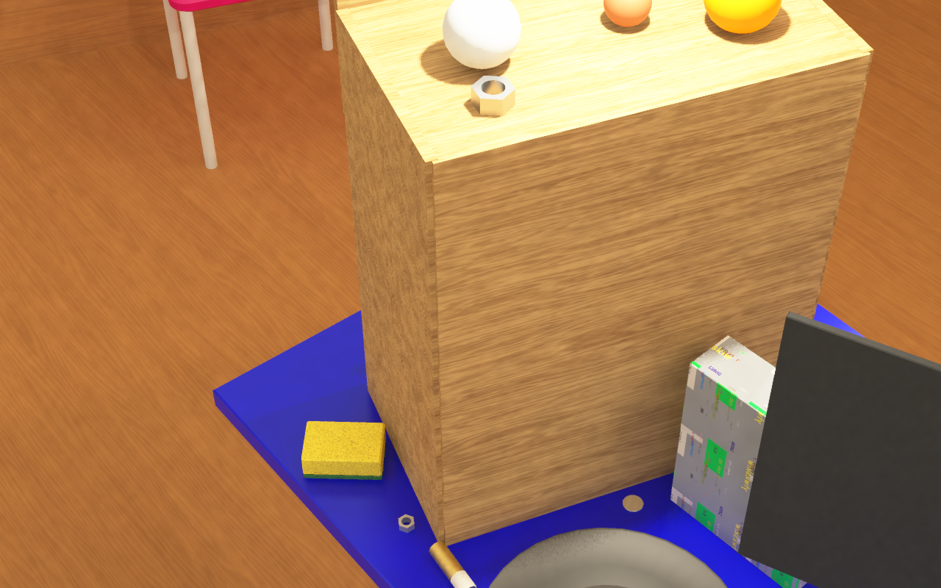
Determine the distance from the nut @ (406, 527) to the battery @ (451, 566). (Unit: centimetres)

7 cm.

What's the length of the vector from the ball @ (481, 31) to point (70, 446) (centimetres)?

185 cm.

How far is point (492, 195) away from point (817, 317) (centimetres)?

68 cm.

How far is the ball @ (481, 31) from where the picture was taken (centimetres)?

120 cm.

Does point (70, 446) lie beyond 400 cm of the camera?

No.

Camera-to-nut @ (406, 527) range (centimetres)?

151 cm.

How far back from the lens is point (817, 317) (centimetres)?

174 cm.

